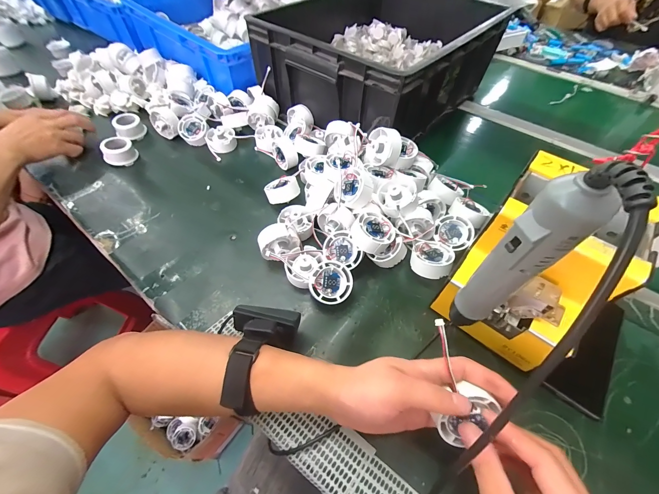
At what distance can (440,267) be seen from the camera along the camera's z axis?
35.7 cm

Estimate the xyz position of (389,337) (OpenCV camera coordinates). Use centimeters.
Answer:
(7.4, 11.2, 34.6)

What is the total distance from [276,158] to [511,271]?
44.0 centimetres

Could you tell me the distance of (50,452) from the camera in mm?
185

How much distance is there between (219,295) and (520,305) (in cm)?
35.2

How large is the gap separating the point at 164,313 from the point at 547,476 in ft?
1.302

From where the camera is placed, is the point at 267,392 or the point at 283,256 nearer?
the point at 267,392

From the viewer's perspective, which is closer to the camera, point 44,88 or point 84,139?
point 84,139

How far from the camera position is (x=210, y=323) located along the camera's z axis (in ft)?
1.146

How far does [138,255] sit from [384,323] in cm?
35.5

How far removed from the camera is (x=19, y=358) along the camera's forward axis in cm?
69.7

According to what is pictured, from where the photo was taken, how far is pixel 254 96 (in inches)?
22.83

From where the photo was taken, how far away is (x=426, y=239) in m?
0.404

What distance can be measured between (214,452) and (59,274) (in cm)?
62.1

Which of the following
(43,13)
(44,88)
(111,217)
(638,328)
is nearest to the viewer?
(638,328)

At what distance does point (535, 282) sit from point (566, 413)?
15.1 centimetres

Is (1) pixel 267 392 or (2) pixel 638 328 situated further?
(2) pixel 638 328

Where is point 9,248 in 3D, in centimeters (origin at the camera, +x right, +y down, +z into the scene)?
(-66.3, 0.4, 57.6)

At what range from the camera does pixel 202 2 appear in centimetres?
79.8

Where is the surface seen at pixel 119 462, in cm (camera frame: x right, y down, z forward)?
(-64.6, 66.3, 85.4)

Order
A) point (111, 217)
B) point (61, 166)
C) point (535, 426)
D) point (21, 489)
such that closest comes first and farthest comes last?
point (21, 489) < point (535, 426) < point (111, 217) < point (61, 166)

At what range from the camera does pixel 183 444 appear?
0.711 meters

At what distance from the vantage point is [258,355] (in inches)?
10.30
